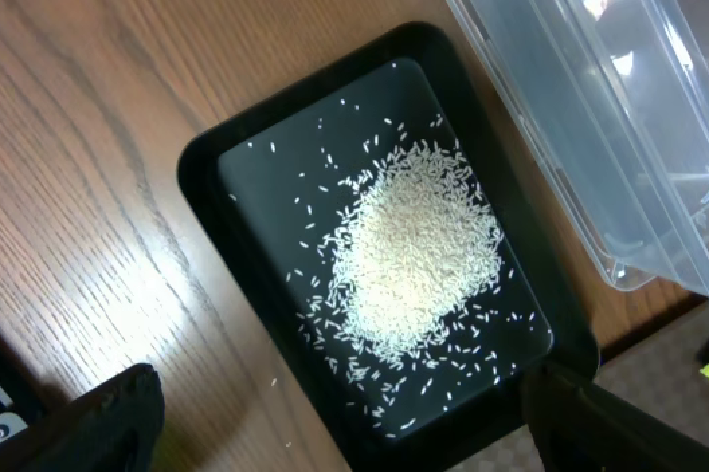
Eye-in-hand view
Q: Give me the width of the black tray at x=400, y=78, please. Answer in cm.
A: 19.8
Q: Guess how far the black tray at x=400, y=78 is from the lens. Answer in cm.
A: 30.0
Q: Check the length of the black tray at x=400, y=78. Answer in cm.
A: 29.0
